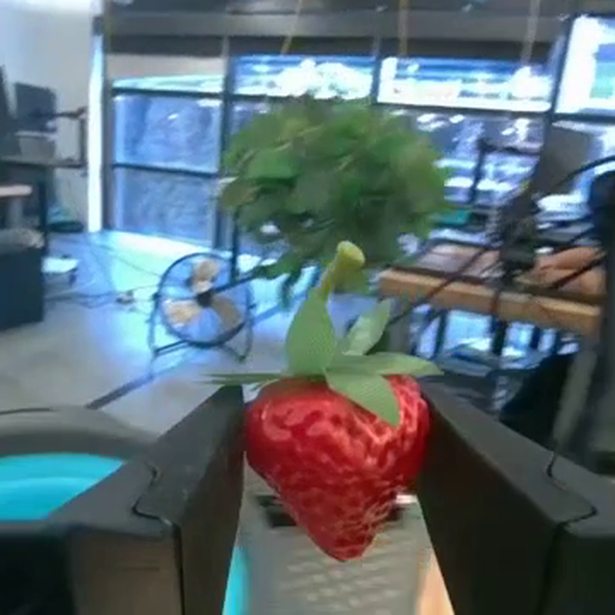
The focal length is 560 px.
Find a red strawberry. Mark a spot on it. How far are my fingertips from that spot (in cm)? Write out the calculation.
Where the fingertips would meet: pixel (335, 409), depth ≈ 11.0 cm
Red strawberry: pixel (335, 458), depth ≈ 8.6 cm
Forward = object depth − fingertip depth = 8.6 − 11.0 = -2.4 cm
Right of the fingertips ≈ -0.2 cm
Down from the fingertips ≈ 0.4 cm
Distance = √(forward² + right² + down²) = √((-2.4)² + (-0.2)² + 0.4²) = 2.4 cm
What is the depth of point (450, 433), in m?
0.084
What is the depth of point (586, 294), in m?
1.679
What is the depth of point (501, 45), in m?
3.554
